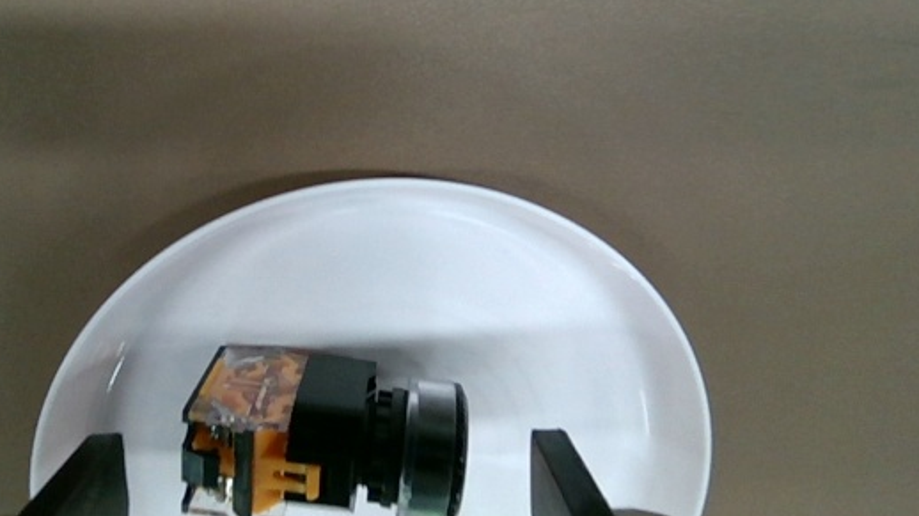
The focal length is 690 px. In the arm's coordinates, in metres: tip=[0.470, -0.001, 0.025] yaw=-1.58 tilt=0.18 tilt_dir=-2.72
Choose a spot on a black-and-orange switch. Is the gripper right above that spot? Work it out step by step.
Black-and-orange switch: pixel (316, 433)
Spot straight below the gripper: (327, 444)
Error right in the picture ≈ -0.003 m
Error up in the picture ≈ 0.008 m
Picture right, in the arm's axes = (cos(yaw), sin(yaw)) = (cos(-1.58), sin(-1.58)) = (-0.009, -1.000)
Picture up, in the arm's axes = (-sin(yaw), cos(yaw)) = (1.000, -0.009)
Move = error right × picture right + error up × picture up = -0.003 × (-0.009, -1.000) + 0.008 × (1.000, -0.009) = (0.008, 0.003) m
Target = tip + move = (0.470, -0.001) + (0.008, 0.003) = (0.478, 0.002) m
Length of the move = √(0.008² + 0.003²) = 0.009 m
Lined up (within 0.02 m)? 0.009 < 0.02, so yes
